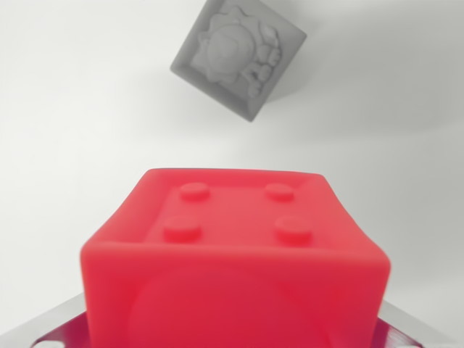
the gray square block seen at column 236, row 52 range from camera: 19.8 cm
